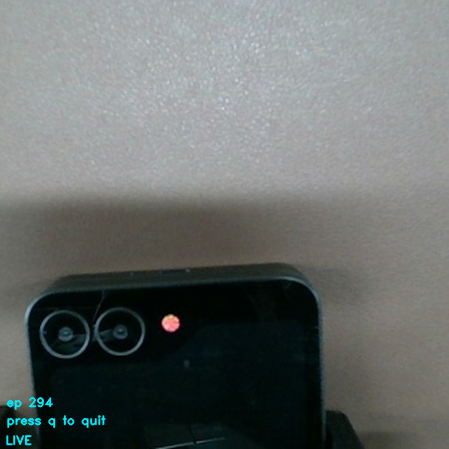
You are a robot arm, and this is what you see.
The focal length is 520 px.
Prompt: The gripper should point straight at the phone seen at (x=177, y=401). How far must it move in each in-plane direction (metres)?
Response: right 0.005m, up 0.023m

